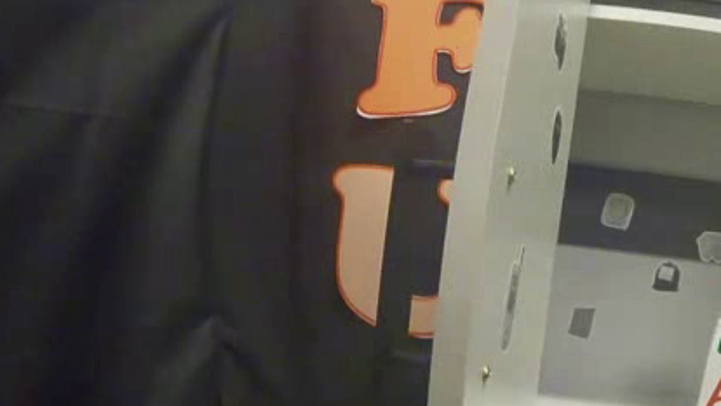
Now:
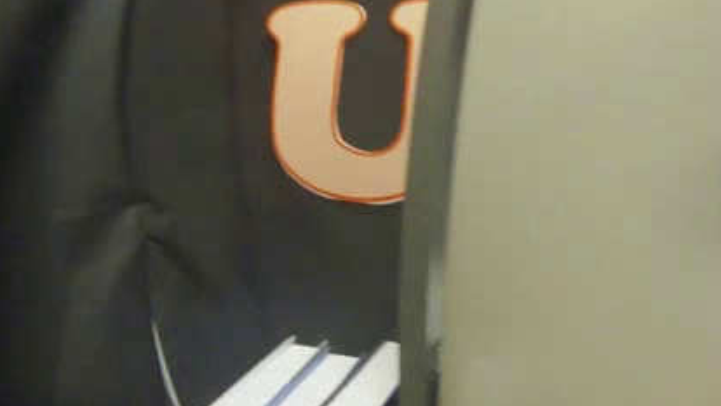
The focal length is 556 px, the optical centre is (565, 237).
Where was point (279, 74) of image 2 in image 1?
[343, 227]
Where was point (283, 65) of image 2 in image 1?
[346, 219]
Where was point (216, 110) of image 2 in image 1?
[285, 245]
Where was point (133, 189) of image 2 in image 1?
[210, 303]
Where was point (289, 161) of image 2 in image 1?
[351, 299]
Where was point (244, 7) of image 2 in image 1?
[306, 153]
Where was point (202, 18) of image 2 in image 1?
[271, 162]
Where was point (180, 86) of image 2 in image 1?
[252, 220]
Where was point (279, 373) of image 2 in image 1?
out of view
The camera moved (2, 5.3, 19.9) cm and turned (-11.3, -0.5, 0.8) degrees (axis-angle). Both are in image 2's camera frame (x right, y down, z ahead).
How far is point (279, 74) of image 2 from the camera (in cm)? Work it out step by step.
Match in image 1: (343, 227)
Lens distortion: too large to triangulate
Estimated depth ≈ 64.0 cm
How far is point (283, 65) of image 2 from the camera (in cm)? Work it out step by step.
Match in image 1: (346, 219)
Lens distortion: too large to triangulate
Estimated depth ≈ 63.7 cm
